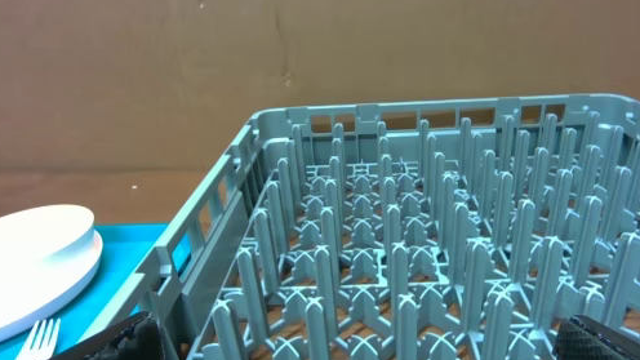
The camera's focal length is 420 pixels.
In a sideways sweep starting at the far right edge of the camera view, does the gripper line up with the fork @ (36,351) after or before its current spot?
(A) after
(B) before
A
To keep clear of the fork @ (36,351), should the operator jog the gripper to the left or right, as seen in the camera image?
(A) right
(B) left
A
